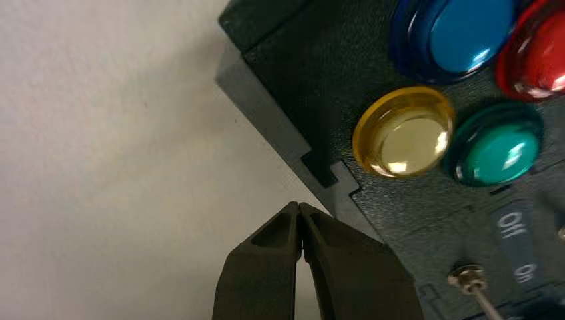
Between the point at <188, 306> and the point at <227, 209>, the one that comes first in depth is the point at <227, 209>.
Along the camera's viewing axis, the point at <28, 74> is fifteen centimetres out.
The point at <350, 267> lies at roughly eight centimetres from the camera.
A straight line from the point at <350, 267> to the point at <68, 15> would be seventeen centimetres long.
